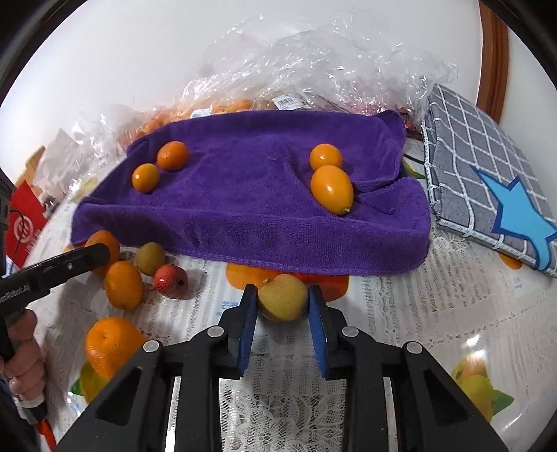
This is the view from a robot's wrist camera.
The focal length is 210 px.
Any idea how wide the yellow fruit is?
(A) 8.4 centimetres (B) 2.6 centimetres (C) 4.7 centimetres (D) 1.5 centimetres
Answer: B
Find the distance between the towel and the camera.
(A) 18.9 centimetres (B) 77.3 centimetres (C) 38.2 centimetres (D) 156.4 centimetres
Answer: A
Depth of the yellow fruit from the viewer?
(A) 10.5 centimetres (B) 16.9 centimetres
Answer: A
